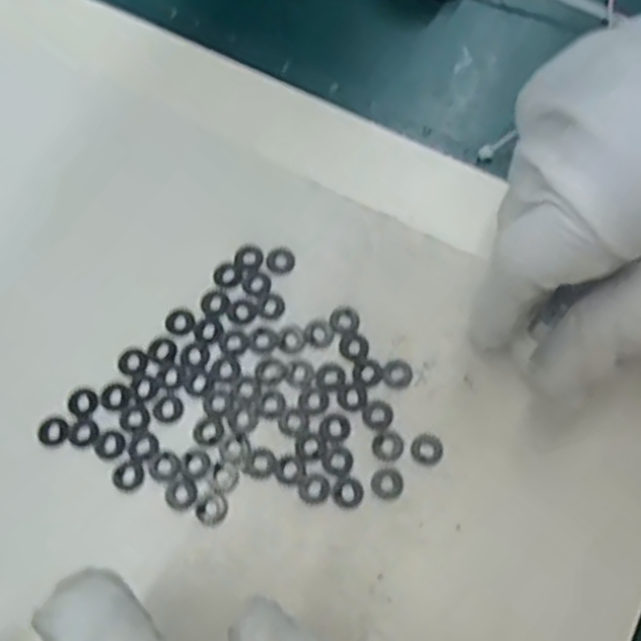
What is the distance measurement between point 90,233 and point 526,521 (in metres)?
0.19

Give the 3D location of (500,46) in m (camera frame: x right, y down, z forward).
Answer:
(0.075, -0.114, 0.323)

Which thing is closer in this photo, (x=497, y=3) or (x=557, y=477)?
(x=557, y=477)

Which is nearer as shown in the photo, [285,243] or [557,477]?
[557,477]

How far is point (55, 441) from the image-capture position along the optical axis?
265mm

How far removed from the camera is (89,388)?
0.889 feet

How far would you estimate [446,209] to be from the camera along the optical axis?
0.968ft

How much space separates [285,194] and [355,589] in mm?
145

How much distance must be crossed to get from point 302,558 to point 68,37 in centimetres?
23.1

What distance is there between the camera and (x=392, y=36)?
32.3cm

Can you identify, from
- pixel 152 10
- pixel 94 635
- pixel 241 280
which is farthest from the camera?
pixel 152 10

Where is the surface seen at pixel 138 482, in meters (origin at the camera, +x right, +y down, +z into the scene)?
(-0.061, 0.054, 0.260)

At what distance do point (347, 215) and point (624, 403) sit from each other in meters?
0.12

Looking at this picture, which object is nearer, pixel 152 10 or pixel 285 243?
pixel 285 243

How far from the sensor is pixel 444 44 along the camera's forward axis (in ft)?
1.06

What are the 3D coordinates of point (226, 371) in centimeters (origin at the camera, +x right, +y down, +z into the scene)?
(-3.3, 1.8, 27.4)

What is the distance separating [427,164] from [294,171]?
0.05 meters

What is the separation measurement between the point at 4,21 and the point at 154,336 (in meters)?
0.16

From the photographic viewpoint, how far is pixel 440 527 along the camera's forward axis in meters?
0.25

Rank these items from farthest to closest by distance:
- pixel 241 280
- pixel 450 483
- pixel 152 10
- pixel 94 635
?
pixel 152 10 > pixel 241 280 > pixel 450 483 > pixel 94 635

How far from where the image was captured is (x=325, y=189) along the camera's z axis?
11.82 inches

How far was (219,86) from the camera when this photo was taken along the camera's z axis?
31.4 cm

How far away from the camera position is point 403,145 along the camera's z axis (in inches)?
12.11
